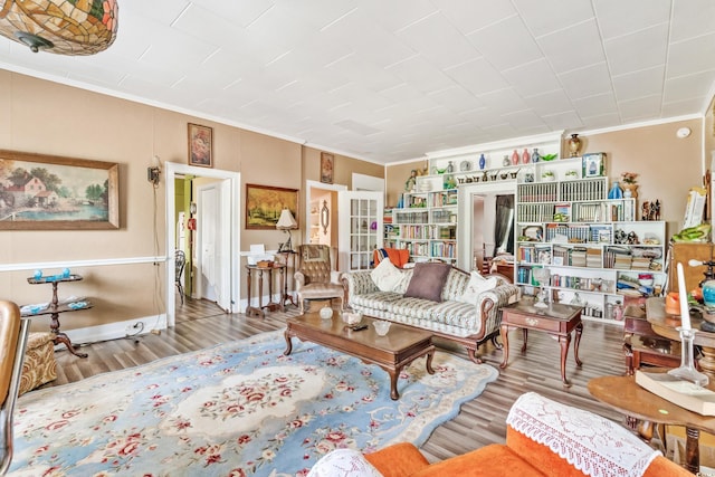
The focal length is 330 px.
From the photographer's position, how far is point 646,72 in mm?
3236

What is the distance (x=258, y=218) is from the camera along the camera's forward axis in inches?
209

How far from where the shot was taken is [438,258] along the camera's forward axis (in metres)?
6.50

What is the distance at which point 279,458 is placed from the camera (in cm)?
182

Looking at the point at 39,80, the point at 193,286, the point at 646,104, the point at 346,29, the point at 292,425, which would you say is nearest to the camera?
the point at 292,425

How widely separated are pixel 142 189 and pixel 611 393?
15.8ft

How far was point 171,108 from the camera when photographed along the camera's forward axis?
4.30m

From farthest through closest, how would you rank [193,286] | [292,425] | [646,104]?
[193,286] → [646,104] → [292,425]

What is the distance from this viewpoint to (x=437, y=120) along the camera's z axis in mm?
4703

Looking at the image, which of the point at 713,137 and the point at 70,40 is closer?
the point at 70,40

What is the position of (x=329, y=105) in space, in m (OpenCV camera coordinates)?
(-0.37, -1.72, 4.21)

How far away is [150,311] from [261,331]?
4.78 ft

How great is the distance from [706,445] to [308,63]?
3787 millimetres

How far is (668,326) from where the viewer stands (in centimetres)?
181

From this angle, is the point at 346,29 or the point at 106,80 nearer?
the point at 346,29

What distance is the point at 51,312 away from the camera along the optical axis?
3104 mm

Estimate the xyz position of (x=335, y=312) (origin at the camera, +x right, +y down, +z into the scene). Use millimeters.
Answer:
(-236, 798, 3531)

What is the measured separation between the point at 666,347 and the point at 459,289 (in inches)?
75.7

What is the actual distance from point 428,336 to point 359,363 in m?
0.75

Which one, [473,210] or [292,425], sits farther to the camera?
[473,210]

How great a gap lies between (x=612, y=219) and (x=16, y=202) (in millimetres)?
7260

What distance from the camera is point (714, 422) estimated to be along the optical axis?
1.08m

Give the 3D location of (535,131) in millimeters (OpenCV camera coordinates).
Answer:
(2826, -1701, 5172)
